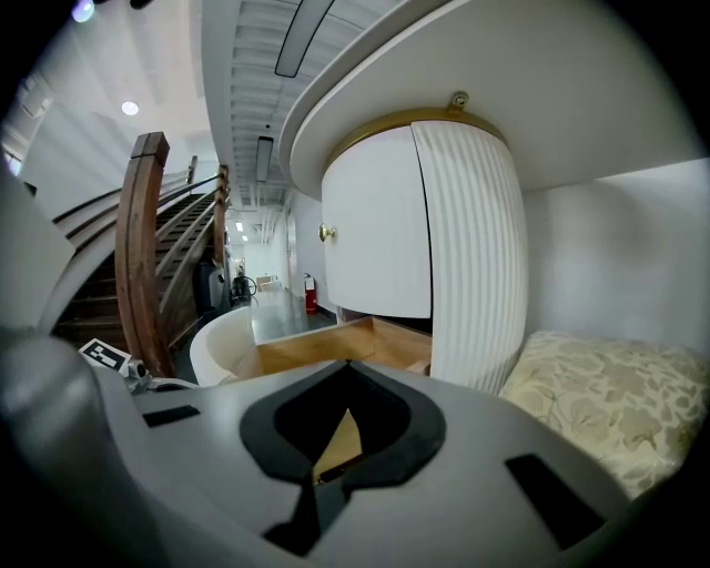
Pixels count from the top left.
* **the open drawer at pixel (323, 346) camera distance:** 34.3 centimeters
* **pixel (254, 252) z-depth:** 364.9 centimeters
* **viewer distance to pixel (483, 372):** 16.1 centimeters
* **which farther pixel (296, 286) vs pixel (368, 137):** Pixel (296, 286)
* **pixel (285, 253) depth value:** 377.1 centimeters
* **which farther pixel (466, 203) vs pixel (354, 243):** Pixel (354, 243)
